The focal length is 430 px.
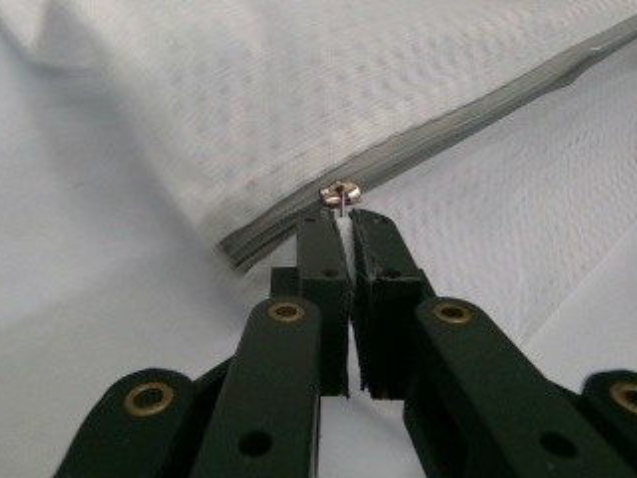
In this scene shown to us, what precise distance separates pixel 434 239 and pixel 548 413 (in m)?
0.124

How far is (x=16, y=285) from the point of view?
11.2cm

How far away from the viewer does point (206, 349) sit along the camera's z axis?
0.408 feet

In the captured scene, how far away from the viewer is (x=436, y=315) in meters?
0.070

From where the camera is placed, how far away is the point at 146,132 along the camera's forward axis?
148 millimetres

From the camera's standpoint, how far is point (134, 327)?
120mm

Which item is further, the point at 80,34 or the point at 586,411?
the point at 80,34

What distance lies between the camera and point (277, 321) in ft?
0.227

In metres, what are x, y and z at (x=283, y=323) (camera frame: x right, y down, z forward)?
(-0.006, 0.013, 0.069)

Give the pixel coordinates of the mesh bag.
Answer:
(434, 90)

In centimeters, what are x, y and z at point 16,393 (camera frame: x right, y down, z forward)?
(-7.5, 3.8, 10.2)

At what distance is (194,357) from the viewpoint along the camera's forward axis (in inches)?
4.80

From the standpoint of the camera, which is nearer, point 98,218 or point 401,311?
point 401,311

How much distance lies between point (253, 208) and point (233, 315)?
31 millimetres

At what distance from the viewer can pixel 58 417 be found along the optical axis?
0.339 ft

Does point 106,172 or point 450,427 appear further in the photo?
point 106,172

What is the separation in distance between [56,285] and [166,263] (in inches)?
1.21
